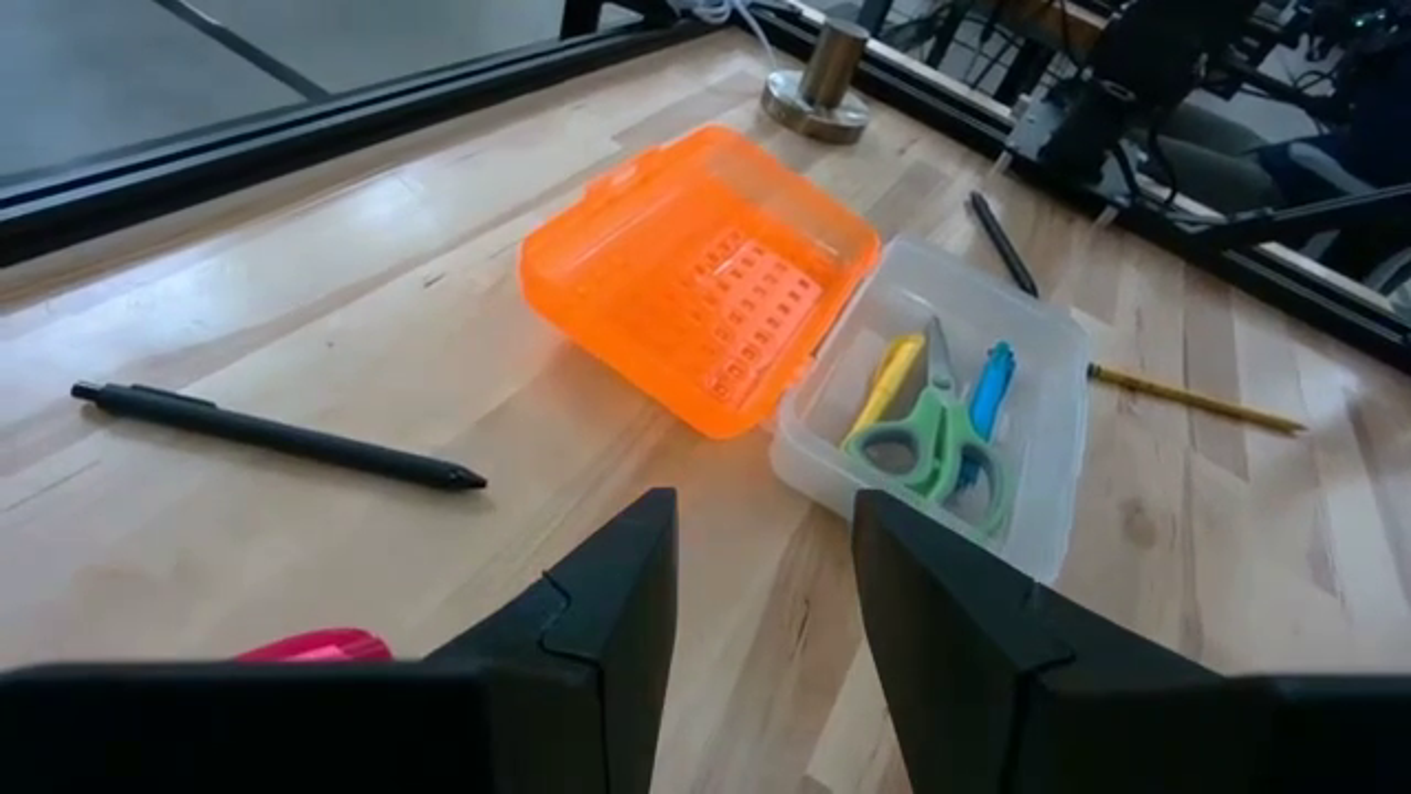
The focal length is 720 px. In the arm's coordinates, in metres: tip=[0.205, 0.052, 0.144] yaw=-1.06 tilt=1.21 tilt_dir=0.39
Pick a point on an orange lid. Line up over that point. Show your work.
Orange lid: at (693, 272)
Going straight down, the gripper lands: below the picture
Offset right in the picture ≈ 0.017 m
Offset up in the picture ≈ 0.279 m
Picture right, in the arm's axes = (cos(yaw), sin(yaw)) = (cos(-1.06), sin(-1.06)) = (0.489, -0.872)
Picture up, in the arm's axes = (-sin(yaw), cos(yaw)) = (0.872, 0.489)
Move = offset right · picture right + offset up · picture up = 0.017 · (0.489, -0.872) + 0.279 · (0.872, 0.489) = (0.252, 0.122) m
Goal = tip + move = (0.205, 0.052) + (0.252, 0.122) = (0.457, 0.174) m
Length of the move = √(0.252² + 0.122²) = 0.280 m
Lined up before the move (within 0.02 m)? 0.280 ≥ 0.02, so no
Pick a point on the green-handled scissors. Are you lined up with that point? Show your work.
Green-handled scissors: at (913, 448)
Going straight down, the gripper lands: below the picture
Offset right in the picture ≈ 0.124 m
Offset up in the picture ≈ 0.166 m
Picture right, in the arm's axes = (cos(yaw), sin(yaw)) = (cos(-1.06), sin(-1.06)) = (0.489, -0.872)
Picture up, in the arm's axes = (-sin(yaw), cos(yaw)) = (0.872, 0.489)
Move = offset right · picture right + offset up · picture up = 0.124 · (0.489, -0.872) + 0.166 · (0.872, 0.489) = (0.205, -0.027) m
Goal = tip + move = (0.205, 0.052) + (0.205, -0.027) = (0.410, 0.025) m
Length of the move = √(0.205² + (-0.027)²) = 0.207 m
Lined up (within 0.02 m)? 0.207 ≥ 0.02, so no
